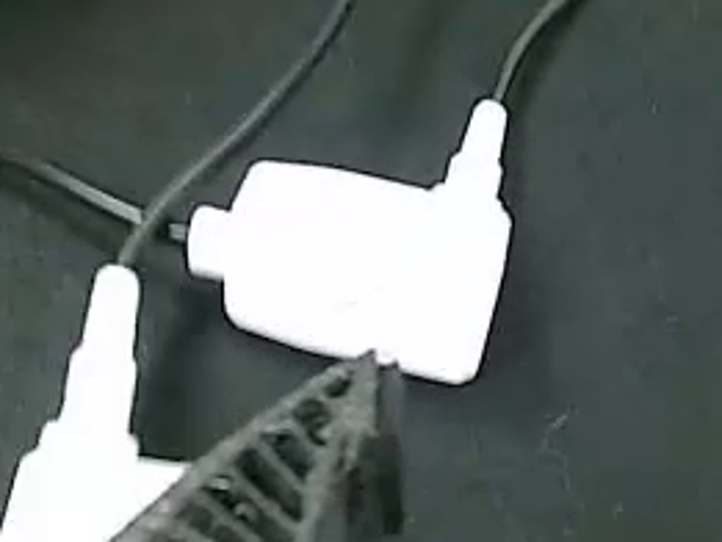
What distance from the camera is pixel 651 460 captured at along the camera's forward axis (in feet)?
0.74

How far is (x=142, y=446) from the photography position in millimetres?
224

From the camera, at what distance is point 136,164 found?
255 millimetres

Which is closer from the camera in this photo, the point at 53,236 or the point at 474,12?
the point at 53,236

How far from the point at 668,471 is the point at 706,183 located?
0.07 metres

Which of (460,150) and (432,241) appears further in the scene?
(460,150)

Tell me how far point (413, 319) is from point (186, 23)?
0.10 metres

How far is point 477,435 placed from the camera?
0.23 m

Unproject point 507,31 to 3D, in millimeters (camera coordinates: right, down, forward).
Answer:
(33, -54, 280)

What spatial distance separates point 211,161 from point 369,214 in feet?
0.13

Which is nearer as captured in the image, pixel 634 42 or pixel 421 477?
pixel 421 477

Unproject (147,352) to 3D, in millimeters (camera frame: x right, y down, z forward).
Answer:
(-38, 15, 233)

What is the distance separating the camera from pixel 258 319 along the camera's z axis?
22.3 cm

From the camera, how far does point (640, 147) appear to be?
26.4 cm

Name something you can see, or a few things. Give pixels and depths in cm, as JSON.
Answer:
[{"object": "white plug", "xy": [81, 482], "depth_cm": 19.6}]

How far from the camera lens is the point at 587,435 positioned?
22.8cm

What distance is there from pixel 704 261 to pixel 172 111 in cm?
11.3

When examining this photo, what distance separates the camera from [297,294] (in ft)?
0.71
